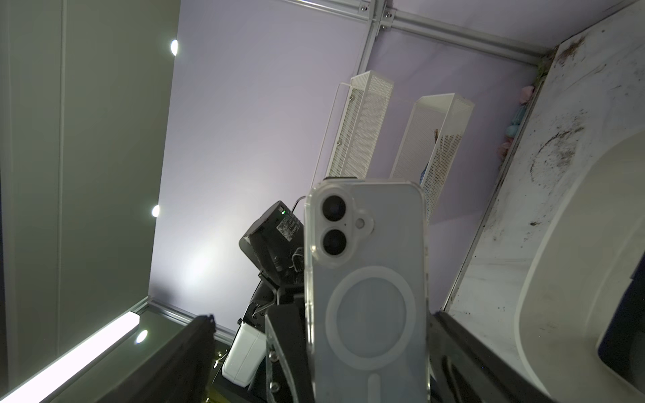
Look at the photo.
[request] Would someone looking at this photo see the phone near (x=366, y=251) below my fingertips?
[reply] no
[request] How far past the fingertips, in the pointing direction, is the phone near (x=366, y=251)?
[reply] 0.4 inches
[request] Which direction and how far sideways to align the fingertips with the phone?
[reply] right: 0.7 inches
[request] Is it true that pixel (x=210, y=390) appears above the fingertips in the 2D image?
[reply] no
